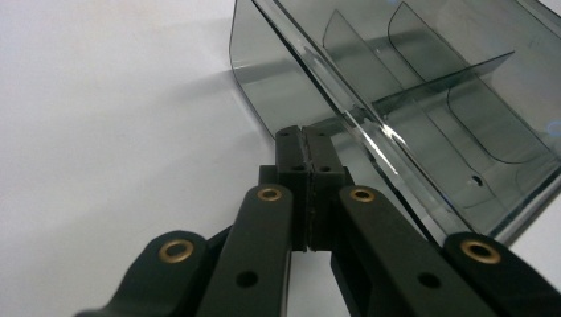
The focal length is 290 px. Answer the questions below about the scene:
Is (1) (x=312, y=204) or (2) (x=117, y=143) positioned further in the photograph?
(2) (x=117, y=143)

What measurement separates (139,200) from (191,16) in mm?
109

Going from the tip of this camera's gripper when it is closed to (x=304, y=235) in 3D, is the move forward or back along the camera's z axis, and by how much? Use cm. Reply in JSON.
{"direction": "back", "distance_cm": 2.2}

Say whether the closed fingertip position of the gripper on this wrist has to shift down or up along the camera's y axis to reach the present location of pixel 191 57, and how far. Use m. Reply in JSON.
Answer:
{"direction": "up", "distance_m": 0.047}

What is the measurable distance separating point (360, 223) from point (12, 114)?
0.130m

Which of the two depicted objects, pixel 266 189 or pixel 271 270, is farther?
pixel 266 189

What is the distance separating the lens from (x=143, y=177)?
0.110 meters

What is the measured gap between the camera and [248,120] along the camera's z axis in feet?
0.448

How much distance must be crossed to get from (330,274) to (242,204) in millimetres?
59

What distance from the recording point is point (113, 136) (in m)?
0.114

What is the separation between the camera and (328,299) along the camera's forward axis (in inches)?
4.22

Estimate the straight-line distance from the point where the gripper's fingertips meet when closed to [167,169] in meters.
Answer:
0.051

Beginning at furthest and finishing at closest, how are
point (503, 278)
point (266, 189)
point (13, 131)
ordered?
1. point (13, 131)
2. point (266, 189)
3. point (503, 278)

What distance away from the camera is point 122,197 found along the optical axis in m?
0.104

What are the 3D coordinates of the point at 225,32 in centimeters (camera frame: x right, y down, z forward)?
(-3.1, -7.1, 16.2)

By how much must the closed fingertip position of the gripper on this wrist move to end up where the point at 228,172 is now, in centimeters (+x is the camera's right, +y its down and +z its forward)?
(-2.7, 1.0, 1.3)

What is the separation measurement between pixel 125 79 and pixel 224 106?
4.5 centimetres

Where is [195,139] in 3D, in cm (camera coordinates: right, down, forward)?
(-3.7, -0.8, 12.4)

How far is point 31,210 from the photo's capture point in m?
0.094

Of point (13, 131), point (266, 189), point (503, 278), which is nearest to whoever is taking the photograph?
point (503, 278)

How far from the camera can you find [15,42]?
12.2 centimetres

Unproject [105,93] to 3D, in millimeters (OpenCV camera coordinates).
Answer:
(-75, -28, 122)

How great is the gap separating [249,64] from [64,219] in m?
0.103

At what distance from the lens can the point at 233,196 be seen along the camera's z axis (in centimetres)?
11.6

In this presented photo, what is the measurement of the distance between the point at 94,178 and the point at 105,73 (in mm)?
52

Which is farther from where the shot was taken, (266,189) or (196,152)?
(196,152)

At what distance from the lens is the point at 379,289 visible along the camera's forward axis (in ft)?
0.179
